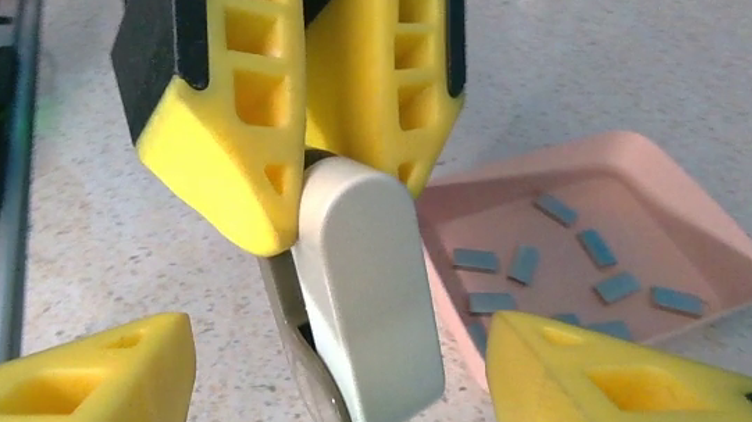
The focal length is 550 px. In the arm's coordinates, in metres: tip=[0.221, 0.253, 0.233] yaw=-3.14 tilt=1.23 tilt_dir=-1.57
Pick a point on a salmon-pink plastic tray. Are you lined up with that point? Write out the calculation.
Salmon-pink plastic tray: at (670, 236)
Spot straight below the gripper: (339, 372)
Gap right in the image: about 0.221 m
Gap up in the image: about 0.163 m
Image right, in the arm's axes = (cos(yaw), sin(yaw)) = (cos(-3.14), sin(-3.14)) = (-1.000, -0.002)
Image up, in the arm's axes = (-sin(yaw), cos(yaw)) = (0.002, -1.000)
Move = gap right * image right + gap up * image up = 0.221 * (-1.000, -0.002) + 0.163 * (0.002, -1.000) = (-0.221, -0.163) m
Goal = tip + move = (0.221, 0.253) + (-0.221, -0.163) = (0.000, 0.090) m
Distance to move = sqrt((-0.221)^2 + (-0.163)^2) = 0.275 m
Lined up (within 0.02 m)? 0.275 >= 0.02, so no
